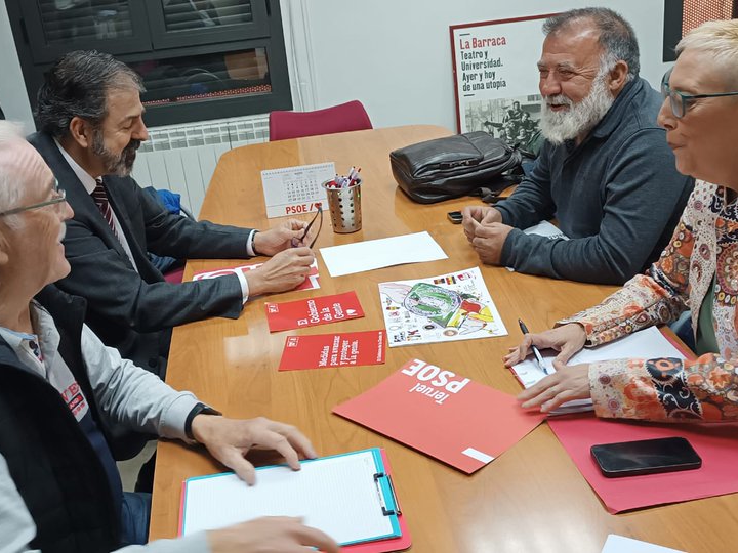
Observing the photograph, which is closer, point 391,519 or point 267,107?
point 391,519

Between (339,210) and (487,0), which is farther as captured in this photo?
(487,0)

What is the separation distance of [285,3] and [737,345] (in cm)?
321

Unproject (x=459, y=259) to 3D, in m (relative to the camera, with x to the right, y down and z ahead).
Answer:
(0.24, -0.04, 2.03)

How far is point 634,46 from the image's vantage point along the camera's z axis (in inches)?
79.7

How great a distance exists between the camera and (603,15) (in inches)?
80.4

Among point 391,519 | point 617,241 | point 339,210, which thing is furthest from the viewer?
point 339,210

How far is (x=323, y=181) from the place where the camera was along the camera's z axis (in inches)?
99.4

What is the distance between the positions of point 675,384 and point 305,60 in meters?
3.27

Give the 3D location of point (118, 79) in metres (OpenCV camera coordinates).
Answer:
(-0.64, -0.51, 1.99)

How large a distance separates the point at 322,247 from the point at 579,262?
726 mm

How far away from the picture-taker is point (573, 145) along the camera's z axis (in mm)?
2166

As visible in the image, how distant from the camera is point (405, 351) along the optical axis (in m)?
1.58

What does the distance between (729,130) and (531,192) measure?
43.5 inches

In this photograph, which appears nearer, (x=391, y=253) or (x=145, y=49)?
(x=391, y=253)

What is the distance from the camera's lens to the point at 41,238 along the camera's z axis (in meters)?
1.25

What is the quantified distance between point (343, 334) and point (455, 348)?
9.7 inches

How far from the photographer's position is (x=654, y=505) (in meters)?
1.10

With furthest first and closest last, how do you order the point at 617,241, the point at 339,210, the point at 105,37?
the point at 105,37 > the point at 339,210 > the point at 617,241

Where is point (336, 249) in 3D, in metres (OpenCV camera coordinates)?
(-0.09, -0.08, 2.16)

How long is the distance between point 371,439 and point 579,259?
2.57ft

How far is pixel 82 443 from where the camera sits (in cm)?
123

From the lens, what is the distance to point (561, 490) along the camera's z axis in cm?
115
